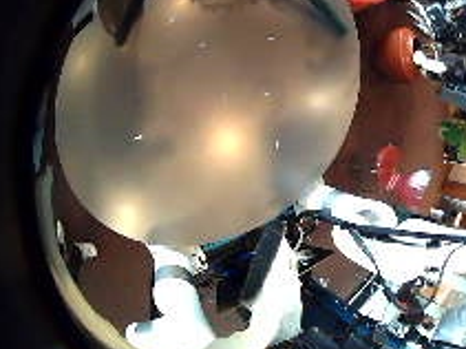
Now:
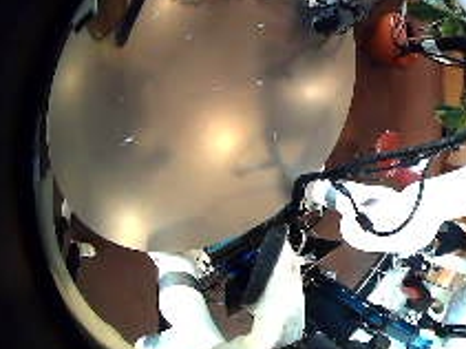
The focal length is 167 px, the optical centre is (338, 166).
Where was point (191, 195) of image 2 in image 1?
[191, 192]
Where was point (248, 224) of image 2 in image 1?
[246, 225]
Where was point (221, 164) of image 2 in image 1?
[224, 165]
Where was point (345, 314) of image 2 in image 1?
[335, 323]
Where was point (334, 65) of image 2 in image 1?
[339, 77]
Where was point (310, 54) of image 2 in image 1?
[317, 64]
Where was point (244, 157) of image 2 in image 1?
[245, 161]
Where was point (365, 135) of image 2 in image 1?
[366, 150]
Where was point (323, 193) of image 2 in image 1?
[321, 201]
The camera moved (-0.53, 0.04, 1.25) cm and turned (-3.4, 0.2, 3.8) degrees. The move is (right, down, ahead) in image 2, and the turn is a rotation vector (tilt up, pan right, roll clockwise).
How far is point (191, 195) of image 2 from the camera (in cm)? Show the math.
Match in image 1: (191, 192)
Lens distortion: too large to triangulate
Depth by eye ≈ 25.1 cm
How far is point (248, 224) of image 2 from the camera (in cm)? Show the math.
Match in image 1: (246, 225)
Lens distortion: too large to triangulate
Depth by eye ≈ 35.2 cm
